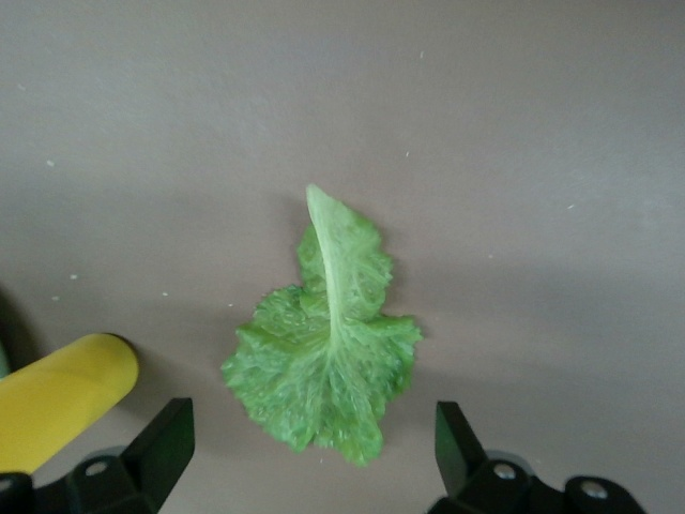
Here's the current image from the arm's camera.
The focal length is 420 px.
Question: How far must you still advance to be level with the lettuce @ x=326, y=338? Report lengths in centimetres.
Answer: About 8.6 cm, forward only.

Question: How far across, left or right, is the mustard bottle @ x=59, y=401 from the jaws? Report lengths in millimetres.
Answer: Should be 134 mm to the left.

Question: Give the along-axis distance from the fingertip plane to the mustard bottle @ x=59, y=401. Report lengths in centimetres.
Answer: The mustard bottle @ x=59, y=401 is 4.5 cm ahead.

